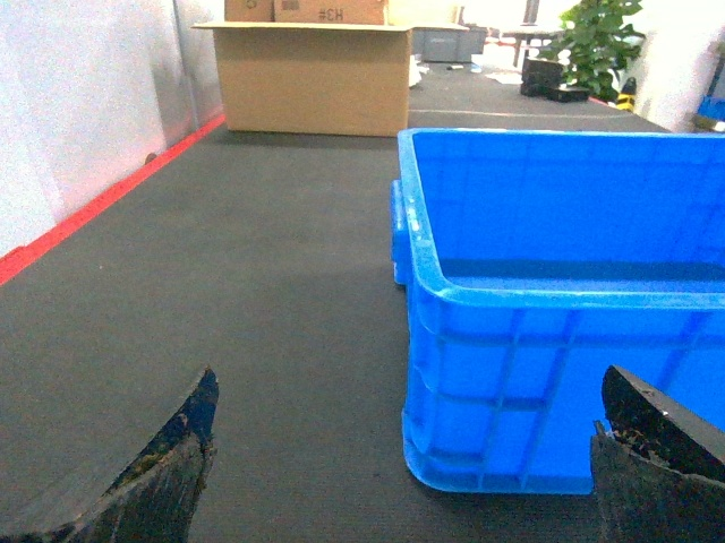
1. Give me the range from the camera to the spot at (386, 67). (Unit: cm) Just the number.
107.6
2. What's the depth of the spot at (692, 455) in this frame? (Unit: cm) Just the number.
7.6
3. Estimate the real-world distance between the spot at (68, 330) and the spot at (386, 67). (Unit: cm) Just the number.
89.4
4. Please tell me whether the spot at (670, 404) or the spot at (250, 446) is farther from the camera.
spot at (250, 446)
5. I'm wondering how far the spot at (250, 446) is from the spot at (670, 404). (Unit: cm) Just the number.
31.7
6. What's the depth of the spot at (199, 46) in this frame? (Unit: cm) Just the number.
123.1
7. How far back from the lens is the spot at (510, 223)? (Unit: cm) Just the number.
55.3
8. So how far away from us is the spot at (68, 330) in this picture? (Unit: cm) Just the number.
46.6
